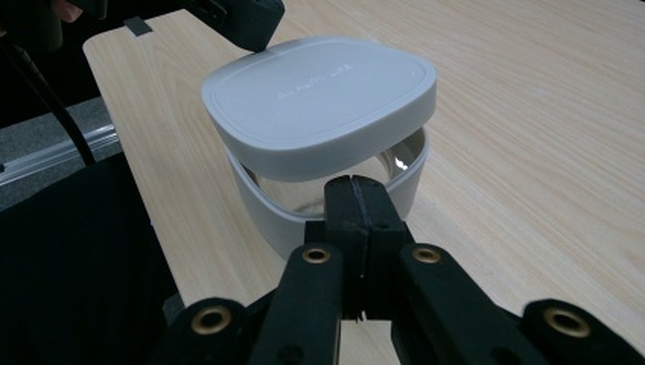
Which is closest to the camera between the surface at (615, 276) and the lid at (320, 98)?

The lid at (320, 98).

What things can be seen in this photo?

A grey container with its lid, a wooden table, black gripper jaws, another black device and a black cable

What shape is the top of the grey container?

It is a rounded rectangle with soft, curved corners.

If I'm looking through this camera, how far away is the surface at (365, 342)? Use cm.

About 17.9 centimetres.

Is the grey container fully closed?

No, partly open

